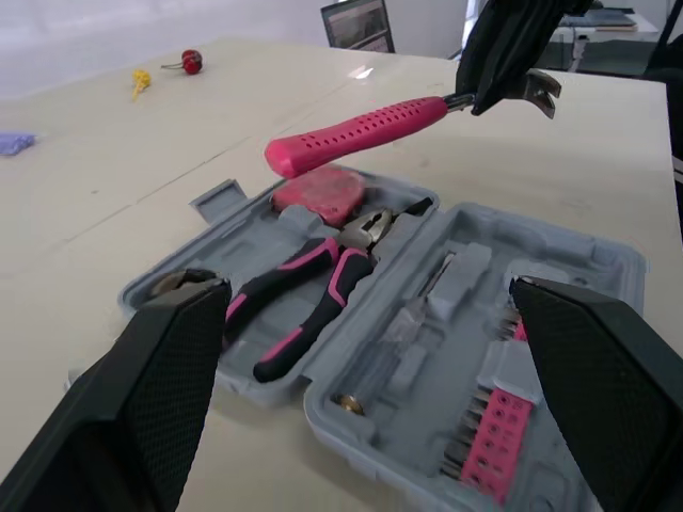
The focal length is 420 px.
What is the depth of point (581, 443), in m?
0.074
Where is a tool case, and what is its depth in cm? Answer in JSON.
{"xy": [459, 356], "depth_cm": 20.8}
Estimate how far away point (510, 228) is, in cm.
28.1
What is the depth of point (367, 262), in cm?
25.5
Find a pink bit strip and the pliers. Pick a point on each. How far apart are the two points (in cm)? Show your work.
Pink bit strip: pixel (489, 466), depth ≈ 15.9 cm
Pliers: pixel (347, 250), depth ≈ 26.3 cm
Offset across the image ≈ 10.0 cm
Depth offset = 26.3 − 15.9 = 10.4 cm
Total distance = √(offset across the image² + depth offset²) = √(10.0² + 10.4²) = 14.4 cm
